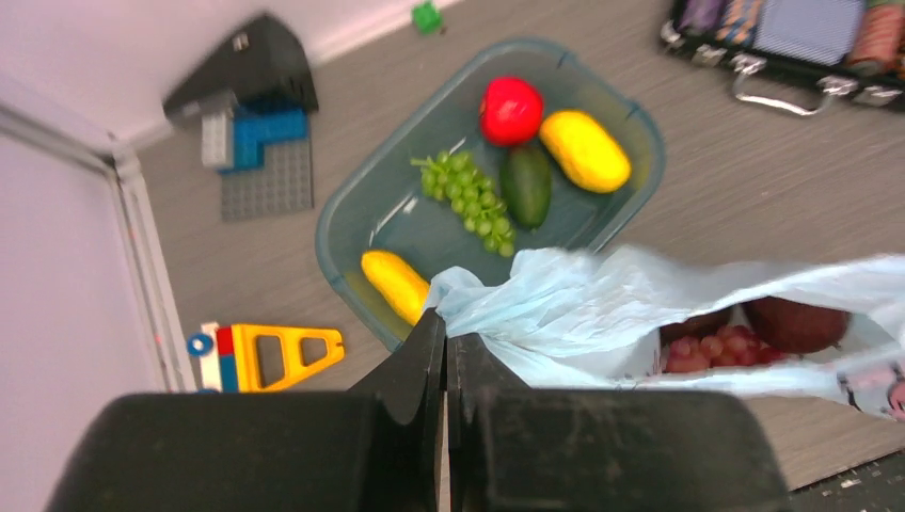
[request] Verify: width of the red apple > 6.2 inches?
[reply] No
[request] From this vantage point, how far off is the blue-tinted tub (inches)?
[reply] It's 20.9 inches away.
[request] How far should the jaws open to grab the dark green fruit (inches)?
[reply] Best guess: 2.2 inches.
